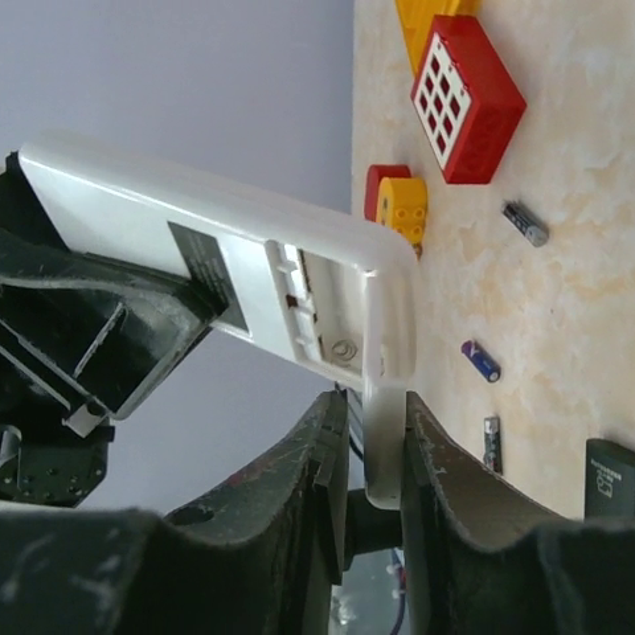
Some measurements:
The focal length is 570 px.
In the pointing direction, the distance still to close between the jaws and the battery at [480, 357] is 6.5 inches.
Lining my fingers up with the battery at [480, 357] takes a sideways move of 2.9 inches to the right.
